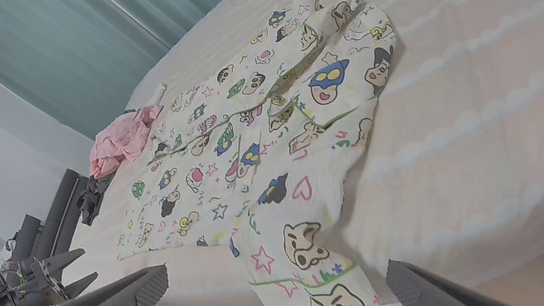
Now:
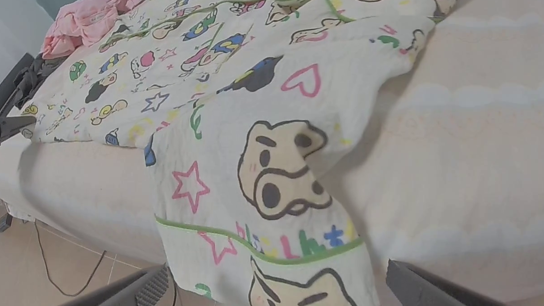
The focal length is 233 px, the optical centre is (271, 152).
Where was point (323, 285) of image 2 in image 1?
[338, 292]
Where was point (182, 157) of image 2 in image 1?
[252, 246]
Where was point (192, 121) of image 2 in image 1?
[251, 225]
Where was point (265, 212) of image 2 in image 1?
[301, 267]
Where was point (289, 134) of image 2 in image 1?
[300, 231]
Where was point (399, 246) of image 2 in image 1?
[381, 261]
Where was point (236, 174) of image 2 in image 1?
[284, 251]
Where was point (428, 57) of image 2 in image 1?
[375, 132]
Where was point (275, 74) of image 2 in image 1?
[286, 188]
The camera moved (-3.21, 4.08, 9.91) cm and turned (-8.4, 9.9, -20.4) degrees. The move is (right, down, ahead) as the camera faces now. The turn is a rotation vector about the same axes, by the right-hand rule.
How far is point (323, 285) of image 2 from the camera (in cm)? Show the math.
Match in image 1: (338, 292)
Lens distortion: too large to triangulate
Depth by eye ≈ 7.6 cm
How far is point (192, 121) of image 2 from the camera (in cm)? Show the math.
Match in image 1: (251, 225)
Lens distortion: small
Corrected for the turn = (251, 225) rotated by (8.4, -9.9, 20.4) degrees = (193, 173)
Disparity in y = 173 - 121 = 52 px
Pixels from centre = 173 - 152 = 21 px
Depth = (focal length * move down - pixels from centre * move ahead) / disparity = (233 * 4.08 - 21 * 9.91) / 52 = (950.64 - 208.11) / 52 = 742.53 / 52 = 14.3 cm
